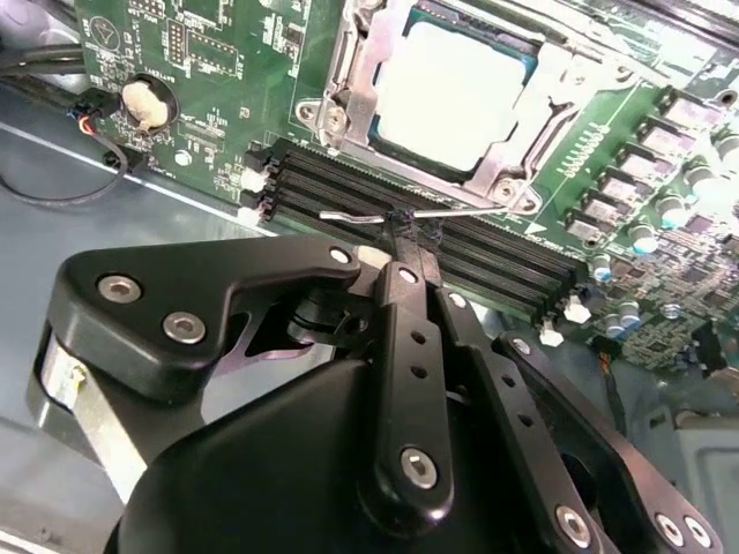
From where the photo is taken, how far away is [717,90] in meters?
0.138

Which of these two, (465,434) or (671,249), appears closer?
(465,434)

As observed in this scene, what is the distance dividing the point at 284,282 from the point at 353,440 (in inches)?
1.51

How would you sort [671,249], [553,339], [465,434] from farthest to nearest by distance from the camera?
[553,339]
[671,249]
[465,434]

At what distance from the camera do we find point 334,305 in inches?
4.32

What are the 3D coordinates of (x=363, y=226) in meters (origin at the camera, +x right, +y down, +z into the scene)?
(-0.002, -0.022, 0.208)

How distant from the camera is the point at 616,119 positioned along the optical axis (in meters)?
0.151

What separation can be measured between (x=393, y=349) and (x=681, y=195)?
0.459 ft

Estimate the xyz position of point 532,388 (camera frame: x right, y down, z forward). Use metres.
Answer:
(0.039, 0.027, 0.108)

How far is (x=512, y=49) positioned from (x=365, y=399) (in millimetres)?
117

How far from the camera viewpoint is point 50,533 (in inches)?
4.87

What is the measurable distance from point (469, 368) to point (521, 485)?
0.102 ft

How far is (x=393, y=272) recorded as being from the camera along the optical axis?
0.386 ft

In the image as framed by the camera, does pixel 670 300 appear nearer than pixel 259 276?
No

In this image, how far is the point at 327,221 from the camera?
21.1 centimetres

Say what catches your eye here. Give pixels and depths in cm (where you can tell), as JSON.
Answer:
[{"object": "cpu cover", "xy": [348, 104], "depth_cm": 16.4}, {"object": "coin battery", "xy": [146, 103], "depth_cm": 18.7}, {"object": "thin wire locking lever", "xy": [346, 216]}]

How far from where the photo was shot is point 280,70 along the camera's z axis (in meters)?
0.169

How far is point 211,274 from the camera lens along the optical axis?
8.5 cm
